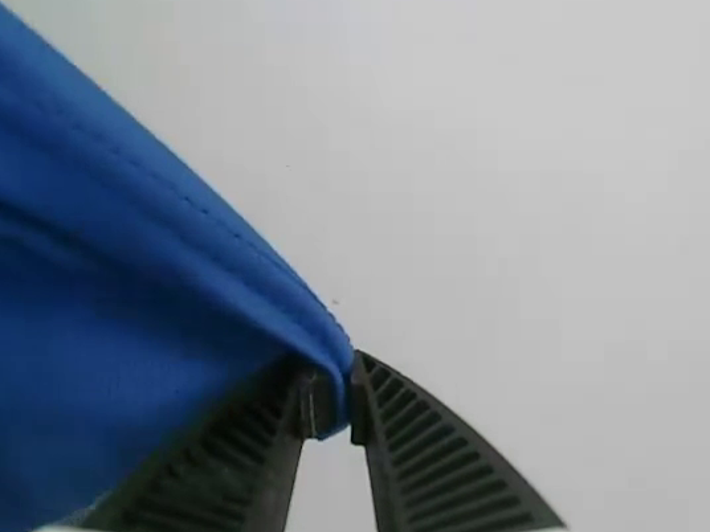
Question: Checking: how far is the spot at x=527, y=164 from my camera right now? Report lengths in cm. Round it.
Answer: 27

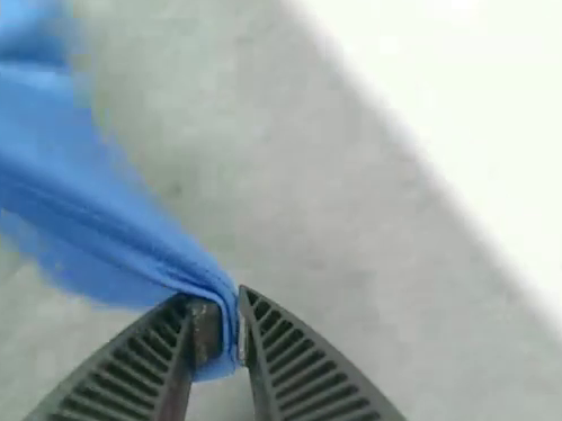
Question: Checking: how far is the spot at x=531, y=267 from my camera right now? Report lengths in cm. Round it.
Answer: 52

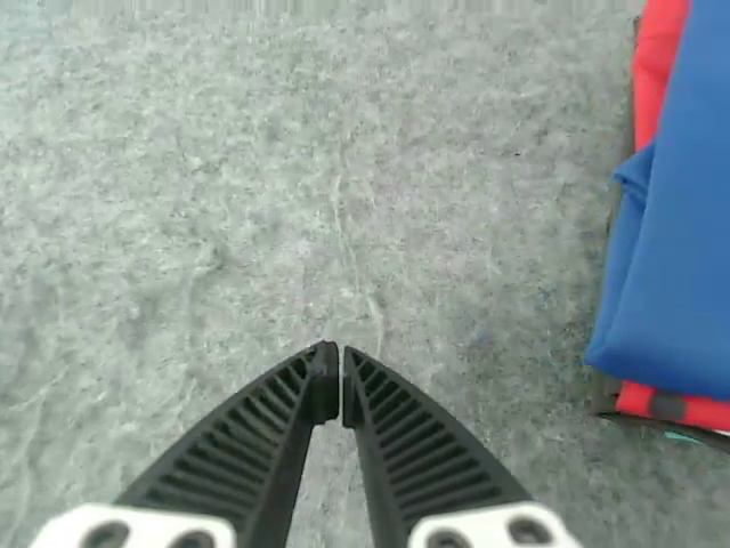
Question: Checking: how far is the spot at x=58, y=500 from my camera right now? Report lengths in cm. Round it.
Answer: 20

